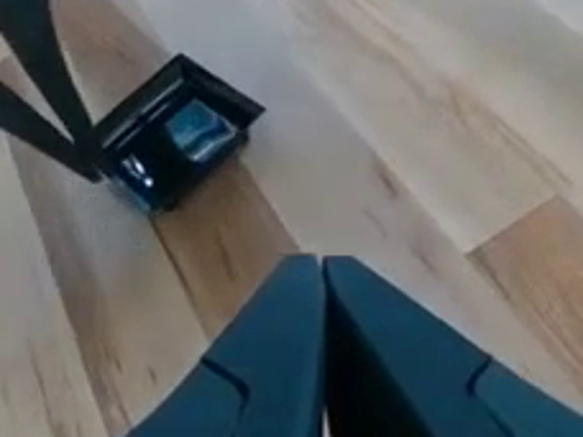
Is the spot at x=49, y=336 in excess of 0.5 m from the lens?
Answer: no
Is the camera closer to the spot at x=1, y=428 than to the spot at x=313, y=90?
Answer: yes
which of the spot at x=75, y=116 and the spot at x=116, y=52 does the camera see from farther away
Answer: the spot at x=116, y=52
What's the depth of the spot at x=262, y=65 in this frame, in m?
Answer: 0.366 m
Work out how far the spot at x=262, y=65 is from the spot at x=561, y=287. I need it in m.
Answer: 0.166 m
Please report the distance between the lens and the spot at x=561, y=287. I need it in m.
Answer: 0.267 m
